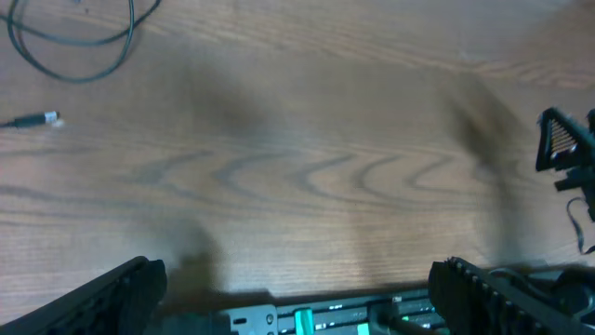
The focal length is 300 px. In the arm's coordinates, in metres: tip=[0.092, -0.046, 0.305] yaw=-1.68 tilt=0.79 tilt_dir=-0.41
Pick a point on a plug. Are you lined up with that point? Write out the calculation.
Plug: pixel (32, 119)
Spot straight below the gripper: (226, 261)
Offset right in the image ≈ -0.245 m
Offset up in the image ≈ 0.162 m
Image right, in the arm's axes = (cos(yaw), sin(yaw)) = (cos(-1.68), sin(-1.68)) = (-0.109, -0.994)
Image up, in the arm's axes = (-sin(yaw), cos(yaw)) = (0.994, -0.109)
Move = offset right * image right + offset up * image up = -0.245 * (-0.109, -0.994) + 0.162 * (0.994, -0.109) = (0.188, 0.226) m
Goal = tip + move = (0.092, -0.046) + (0.188, 0.226) = (0.280, 0.180) m
Length of the move = sqrt(0.188^2 + 0.226^2) = 0.294 m
Lined up (within 0.02 m)? 0.294 >= 0.02, so no
